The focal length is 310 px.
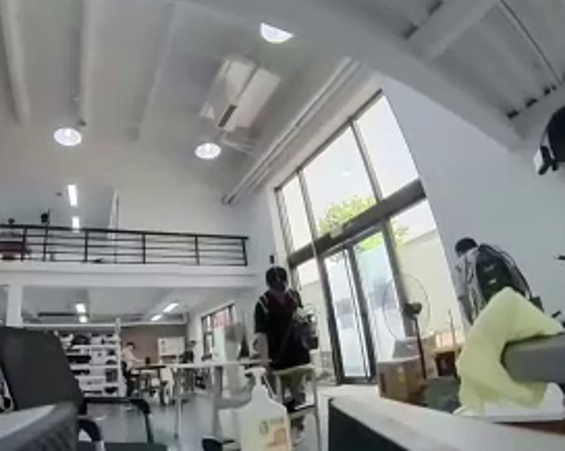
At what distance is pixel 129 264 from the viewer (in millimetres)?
5637

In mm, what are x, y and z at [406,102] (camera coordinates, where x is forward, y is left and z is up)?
(4347, -1767, 1707)

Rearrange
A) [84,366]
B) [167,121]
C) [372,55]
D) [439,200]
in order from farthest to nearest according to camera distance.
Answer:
[167,121], [84,366], [439,200], [372,55]

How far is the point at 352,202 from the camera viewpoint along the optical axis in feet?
17.907

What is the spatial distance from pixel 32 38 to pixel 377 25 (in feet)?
17.757

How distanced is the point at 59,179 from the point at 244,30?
4.653 m

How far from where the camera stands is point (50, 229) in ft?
16.676

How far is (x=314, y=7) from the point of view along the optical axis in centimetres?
144.7

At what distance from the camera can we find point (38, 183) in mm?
5159

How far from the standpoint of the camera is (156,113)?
602.6cm

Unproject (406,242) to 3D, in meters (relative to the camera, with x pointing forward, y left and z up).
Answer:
(4.560, -1.785, -0.221)

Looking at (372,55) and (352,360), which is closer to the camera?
(372,55)

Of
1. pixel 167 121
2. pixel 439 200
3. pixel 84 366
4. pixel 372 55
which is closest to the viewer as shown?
pixel 372 55

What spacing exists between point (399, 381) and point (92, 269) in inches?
211.28

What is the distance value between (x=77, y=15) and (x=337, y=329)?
22.342 feet

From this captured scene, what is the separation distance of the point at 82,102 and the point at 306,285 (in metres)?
5.674

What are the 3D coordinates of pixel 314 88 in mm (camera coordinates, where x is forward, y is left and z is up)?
(5373, -612, 2369)

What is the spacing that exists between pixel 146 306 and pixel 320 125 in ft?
17.475

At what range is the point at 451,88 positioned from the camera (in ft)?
7.215

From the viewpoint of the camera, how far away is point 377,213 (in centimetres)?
495.5

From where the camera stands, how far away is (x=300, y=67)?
5.803 m

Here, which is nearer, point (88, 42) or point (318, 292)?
point (88, 42)
